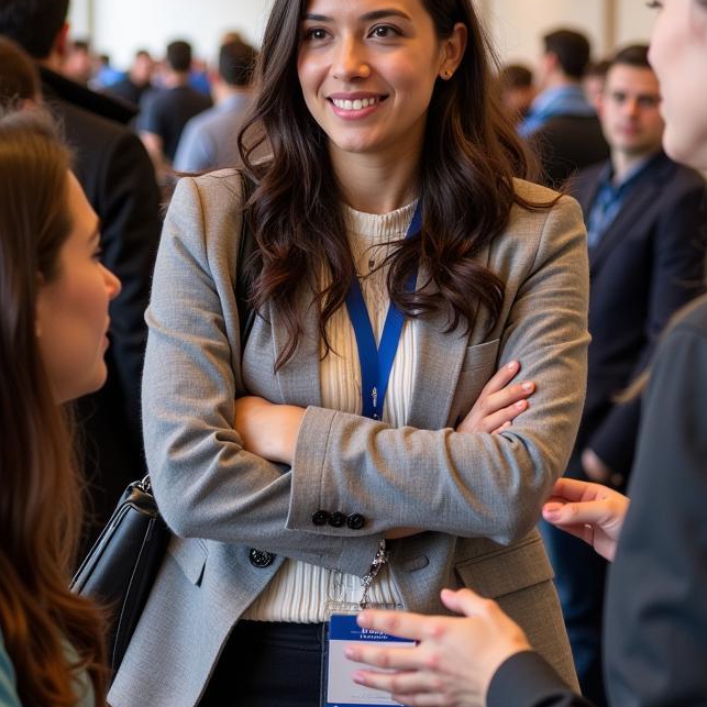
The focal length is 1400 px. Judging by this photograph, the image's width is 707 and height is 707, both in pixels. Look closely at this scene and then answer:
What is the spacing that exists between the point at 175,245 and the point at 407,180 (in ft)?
1.10

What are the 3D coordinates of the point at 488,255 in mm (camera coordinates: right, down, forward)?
(178, -129, 1828)

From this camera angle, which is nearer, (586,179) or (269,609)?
(269,609)

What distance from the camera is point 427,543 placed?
5.73 ft

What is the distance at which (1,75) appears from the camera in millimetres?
2963

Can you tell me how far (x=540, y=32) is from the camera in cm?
1445

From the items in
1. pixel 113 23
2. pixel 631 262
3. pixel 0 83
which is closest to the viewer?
pixel 0 83

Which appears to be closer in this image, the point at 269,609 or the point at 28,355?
the point at 28,355

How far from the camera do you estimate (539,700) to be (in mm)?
1151

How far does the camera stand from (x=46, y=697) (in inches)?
46.7

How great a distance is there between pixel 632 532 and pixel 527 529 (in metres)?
0.66

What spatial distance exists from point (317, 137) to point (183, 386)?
408 mm

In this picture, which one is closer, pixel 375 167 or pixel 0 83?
pixel 375 167

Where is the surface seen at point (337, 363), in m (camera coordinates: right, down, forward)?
(-0.02, 0.01, 1.79)

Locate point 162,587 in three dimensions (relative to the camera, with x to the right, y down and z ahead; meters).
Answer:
(-0.25, 0.30, 1.82)

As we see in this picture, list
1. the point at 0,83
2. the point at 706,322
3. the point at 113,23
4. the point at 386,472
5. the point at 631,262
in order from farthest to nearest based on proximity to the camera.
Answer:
1. the point at 113,23
2. the point at 631,262
3. the point at 0,83
4. the point at 386,472
5. the point at 706,322

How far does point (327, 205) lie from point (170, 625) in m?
0.58

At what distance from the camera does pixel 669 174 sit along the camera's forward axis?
139 inches

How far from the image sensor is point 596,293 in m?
3.54

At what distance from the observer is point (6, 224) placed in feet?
3.90

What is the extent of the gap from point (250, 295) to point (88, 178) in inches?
52.6

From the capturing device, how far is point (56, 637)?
122cm

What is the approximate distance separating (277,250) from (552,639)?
1.99ft
